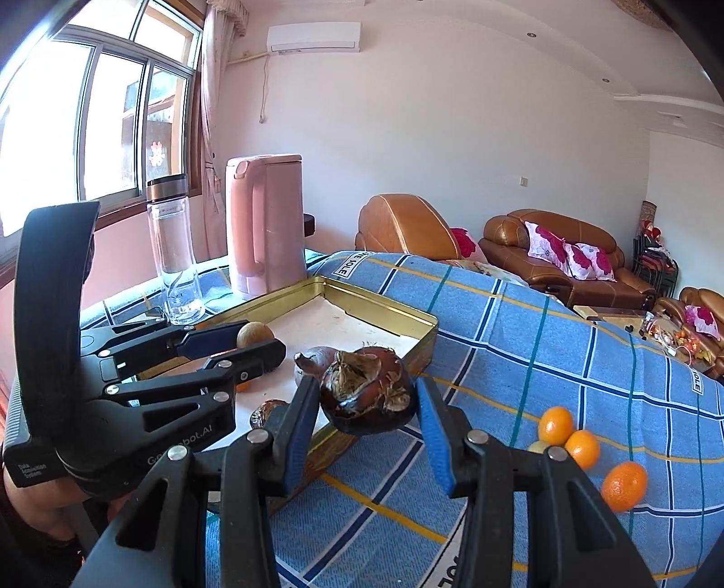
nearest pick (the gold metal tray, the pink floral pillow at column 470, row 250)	the gold metal tray
